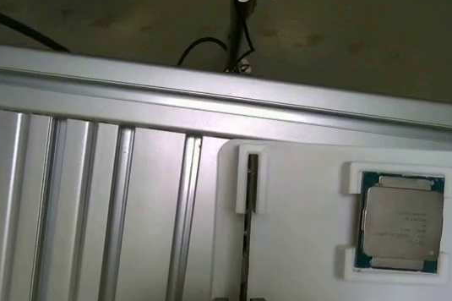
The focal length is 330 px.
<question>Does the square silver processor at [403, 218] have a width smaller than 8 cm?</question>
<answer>Yes.</answer>
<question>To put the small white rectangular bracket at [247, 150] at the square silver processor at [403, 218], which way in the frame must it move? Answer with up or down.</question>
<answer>Down.</answer>
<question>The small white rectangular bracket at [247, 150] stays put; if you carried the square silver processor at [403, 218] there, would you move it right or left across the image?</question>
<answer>Left.</answer>
